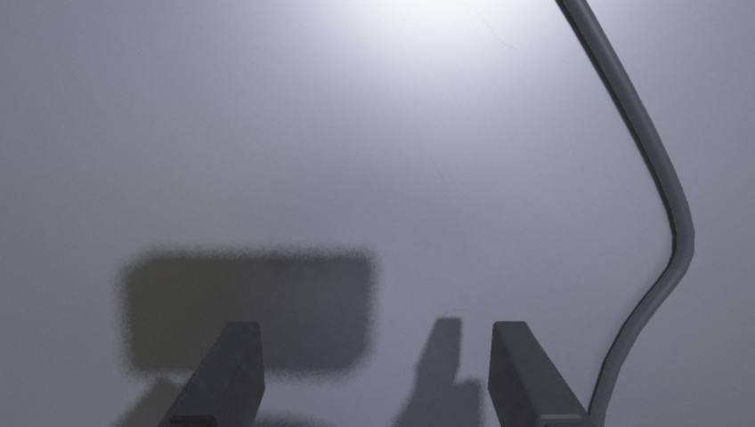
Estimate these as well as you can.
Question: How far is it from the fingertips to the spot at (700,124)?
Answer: ~5.1 inches

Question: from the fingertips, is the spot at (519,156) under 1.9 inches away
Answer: no

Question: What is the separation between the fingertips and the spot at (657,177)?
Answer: ~4.4 inches

